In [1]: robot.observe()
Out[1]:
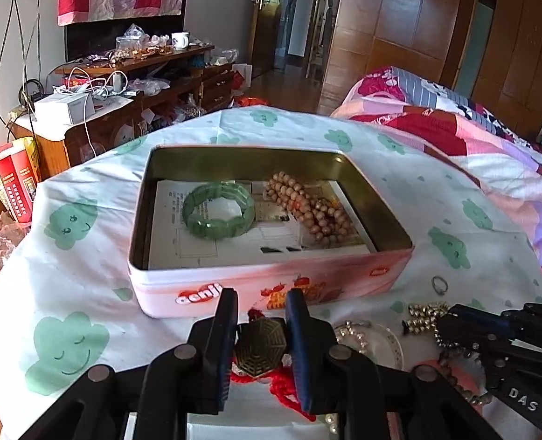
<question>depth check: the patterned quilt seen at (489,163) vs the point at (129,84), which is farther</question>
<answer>point at (129,84)</answer>
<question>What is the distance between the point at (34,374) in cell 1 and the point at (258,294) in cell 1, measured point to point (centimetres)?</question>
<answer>15.4</answer>
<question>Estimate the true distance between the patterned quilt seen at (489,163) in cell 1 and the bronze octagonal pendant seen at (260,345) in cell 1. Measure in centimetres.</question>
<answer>80.8</answer>
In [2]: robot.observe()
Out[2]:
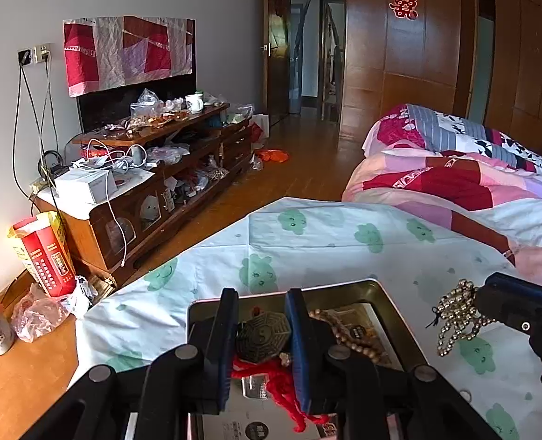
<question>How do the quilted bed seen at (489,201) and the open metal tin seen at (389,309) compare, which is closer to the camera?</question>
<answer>open metal tin</answer>
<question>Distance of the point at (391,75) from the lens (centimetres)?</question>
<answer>245.8</answer>
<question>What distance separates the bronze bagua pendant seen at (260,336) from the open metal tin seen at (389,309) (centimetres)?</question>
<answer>20.9</answer>
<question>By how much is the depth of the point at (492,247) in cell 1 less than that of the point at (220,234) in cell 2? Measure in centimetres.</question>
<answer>13.4</answer>
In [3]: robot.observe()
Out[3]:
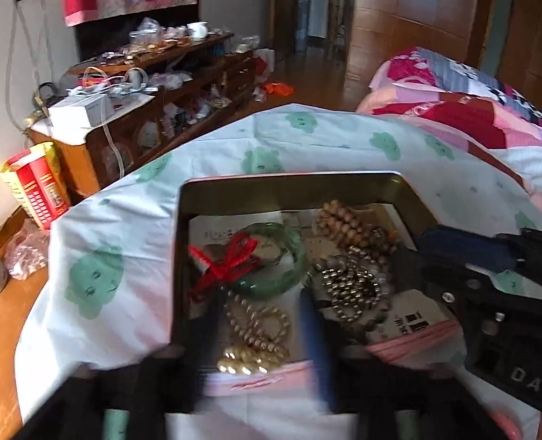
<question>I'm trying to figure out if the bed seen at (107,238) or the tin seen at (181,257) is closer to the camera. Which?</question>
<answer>tin</answer>
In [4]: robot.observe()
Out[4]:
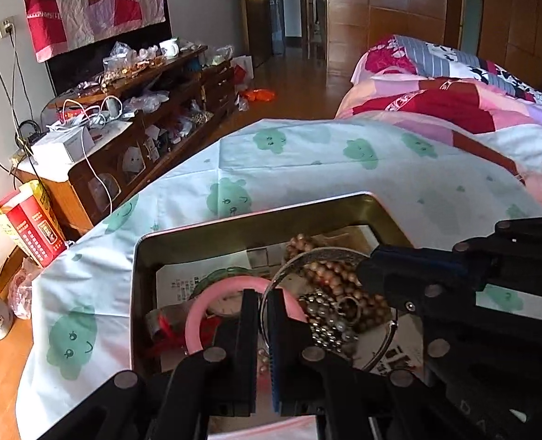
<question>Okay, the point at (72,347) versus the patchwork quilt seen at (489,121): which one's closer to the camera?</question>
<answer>point at (72,347)</answer>
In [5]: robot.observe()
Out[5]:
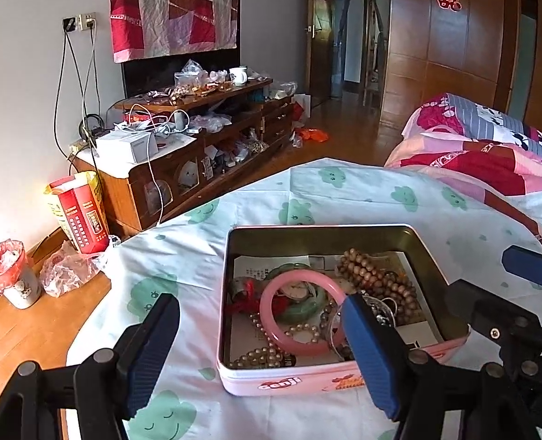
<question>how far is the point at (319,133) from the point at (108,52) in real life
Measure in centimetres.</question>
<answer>173.2</answer>
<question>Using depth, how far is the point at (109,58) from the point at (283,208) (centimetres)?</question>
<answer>129.0</answer>
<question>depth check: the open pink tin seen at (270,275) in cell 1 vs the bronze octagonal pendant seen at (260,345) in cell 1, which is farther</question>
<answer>open pink tin</answer>
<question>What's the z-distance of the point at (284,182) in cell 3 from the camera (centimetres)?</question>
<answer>23.5</answer>
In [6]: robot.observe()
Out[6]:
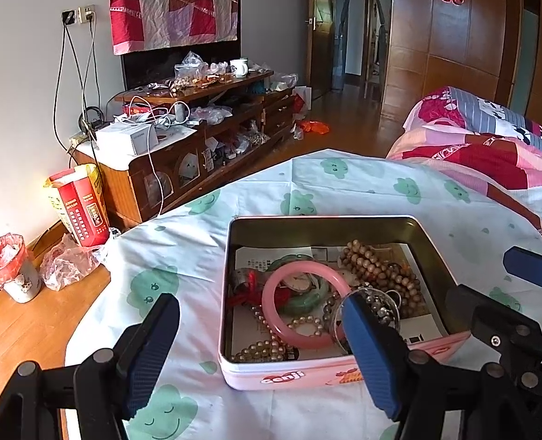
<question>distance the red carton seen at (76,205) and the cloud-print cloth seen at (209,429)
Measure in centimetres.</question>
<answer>114.9</answer>
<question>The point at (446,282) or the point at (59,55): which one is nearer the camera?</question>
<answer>point at (446,282)</answer>
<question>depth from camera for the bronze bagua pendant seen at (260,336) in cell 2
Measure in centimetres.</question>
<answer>10.5</answer>
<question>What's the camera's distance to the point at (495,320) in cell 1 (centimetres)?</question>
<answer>14.6</answer>
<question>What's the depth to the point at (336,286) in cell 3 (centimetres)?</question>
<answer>19.6</answer>
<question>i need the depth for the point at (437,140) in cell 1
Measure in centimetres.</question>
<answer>70.6</answer>
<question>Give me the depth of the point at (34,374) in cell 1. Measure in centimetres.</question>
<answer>10.6</answer>
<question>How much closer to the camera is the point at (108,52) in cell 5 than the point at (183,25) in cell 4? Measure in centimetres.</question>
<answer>63.6</answer>
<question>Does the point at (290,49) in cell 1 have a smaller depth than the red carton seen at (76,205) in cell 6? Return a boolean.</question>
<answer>false</answer>
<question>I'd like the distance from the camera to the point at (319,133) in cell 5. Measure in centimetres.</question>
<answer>231.0</answer>
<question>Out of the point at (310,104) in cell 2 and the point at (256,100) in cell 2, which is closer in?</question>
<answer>point at (256,100) in cell 2</answer>
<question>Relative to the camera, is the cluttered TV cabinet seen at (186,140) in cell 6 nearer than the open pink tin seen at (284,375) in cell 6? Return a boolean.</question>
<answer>false</answer>
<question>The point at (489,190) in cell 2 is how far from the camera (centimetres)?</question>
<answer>63.9</answer>
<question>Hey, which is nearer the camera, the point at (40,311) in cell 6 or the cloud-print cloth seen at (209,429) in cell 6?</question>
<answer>cloud-print cloth seen at (209,429) in cell 6</answer>
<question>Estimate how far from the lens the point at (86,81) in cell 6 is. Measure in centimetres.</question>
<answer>100.3</answer>
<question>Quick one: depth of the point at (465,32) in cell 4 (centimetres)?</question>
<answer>173.8</answer>
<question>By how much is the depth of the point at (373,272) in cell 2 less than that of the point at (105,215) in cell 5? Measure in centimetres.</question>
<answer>84.7</answer>
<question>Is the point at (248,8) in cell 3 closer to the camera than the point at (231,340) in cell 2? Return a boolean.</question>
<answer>false</answer>
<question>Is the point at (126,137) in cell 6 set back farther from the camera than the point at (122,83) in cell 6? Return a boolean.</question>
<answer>false</answer>
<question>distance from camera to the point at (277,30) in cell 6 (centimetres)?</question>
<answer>212.3</answer>
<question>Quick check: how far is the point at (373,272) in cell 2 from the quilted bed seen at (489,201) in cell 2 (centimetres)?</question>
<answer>54.7</answer>
